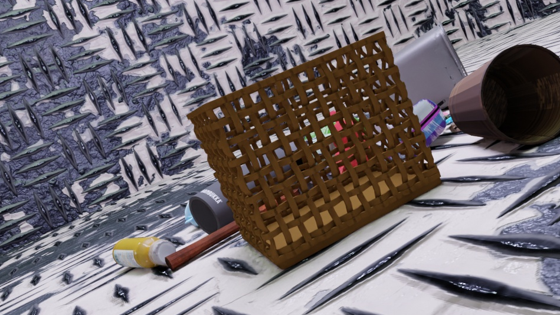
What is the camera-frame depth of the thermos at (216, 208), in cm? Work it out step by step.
Opposite edges: (185, 214), (285, 154)
Actual size across the line of sight ≈ 22.2 cm
Apparent size = √((285 - 185)² + (214 - 154)²) = 117 px
Focal length ≈ 540 px
Depth = focal length × actual size / apparent size = 540 × 22.2 / 117 = 102.5 cm
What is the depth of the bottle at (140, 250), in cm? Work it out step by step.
Opposite edges: (112, 250), (176, 250)
Actual size across the line of sight ≈ 11.1 cm
Apparent size = 176 - 112 = 64 px
Depth = focal length × actual size / apparent size = 540 × 11.1 / 64 = 93.7 cm
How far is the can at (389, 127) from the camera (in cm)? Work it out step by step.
Opposite edges: (374, 128), (406, 128)
Actual size across the line of sight ≈ 6.9 cm
Apparent size = 406 - 374 = 32 px
Depth = focal length × actual size / apparent size = 540 × 6.9 / 32 = 116.4 cm
